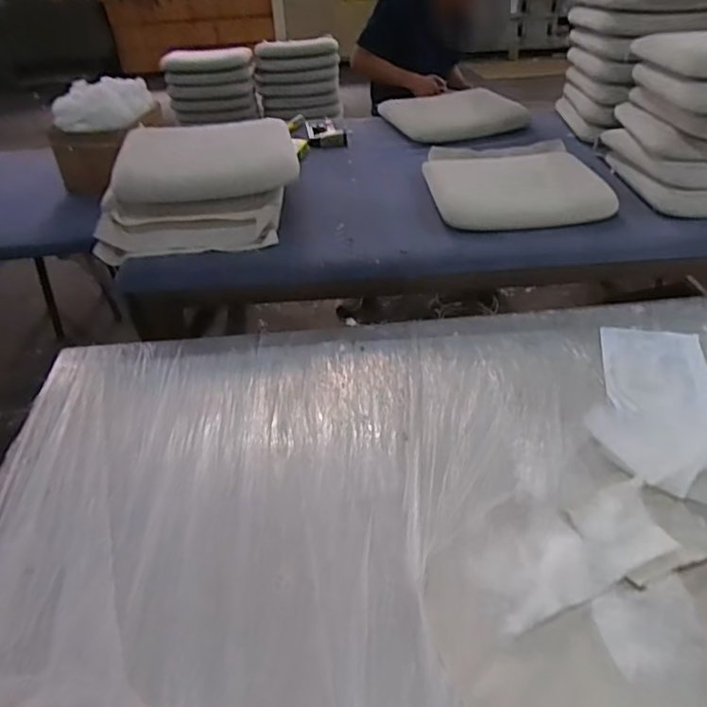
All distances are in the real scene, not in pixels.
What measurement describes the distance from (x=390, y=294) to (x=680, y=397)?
1.465 metres

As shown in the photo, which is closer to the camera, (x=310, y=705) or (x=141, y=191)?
(x=310, y=705)

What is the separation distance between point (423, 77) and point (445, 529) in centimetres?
184.5

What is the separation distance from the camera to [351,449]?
1.081 m

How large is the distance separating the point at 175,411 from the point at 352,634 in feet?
1.925

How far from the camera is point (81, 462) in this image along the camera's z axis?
3.508 ft

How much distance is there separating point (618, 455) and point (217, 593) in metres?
0.712

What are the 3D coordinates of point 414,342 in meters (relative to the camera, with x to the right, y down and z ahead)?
(0.142, -0.025, 1.323)

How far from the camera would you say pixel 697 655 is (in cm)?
75.4

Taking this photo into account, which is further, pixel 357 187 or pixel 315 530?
pixel 357 187

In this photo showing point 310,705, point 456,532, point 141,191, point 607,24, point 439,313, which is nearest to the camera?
point 310,705

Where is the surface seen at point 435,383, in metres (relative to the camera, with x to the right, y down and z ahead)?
(0.175, 0.064, 1.211)

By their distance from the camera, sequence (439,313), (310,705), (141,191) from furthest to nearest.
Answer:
(439,313), (141,191), (310,705)

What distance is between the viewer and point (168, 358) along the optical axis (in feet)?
4.265

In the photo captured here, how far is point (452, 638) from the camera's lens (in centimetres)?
79.6

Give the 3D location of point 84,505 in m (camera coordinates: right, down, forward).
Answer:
(-0.470, 0.265, 0.990)

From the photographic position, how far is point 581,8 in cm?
173.2

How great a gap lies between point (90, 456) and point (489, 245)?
0.998 metres

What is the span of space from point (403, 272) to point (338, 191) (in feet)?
1.467

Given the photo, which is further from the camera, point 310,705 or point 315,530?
point 315,530

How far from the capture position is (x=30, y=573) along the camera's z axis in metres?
0.892

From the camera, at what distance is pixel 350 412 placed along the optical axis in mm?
1154

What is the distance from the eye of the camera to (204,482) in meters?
1.036
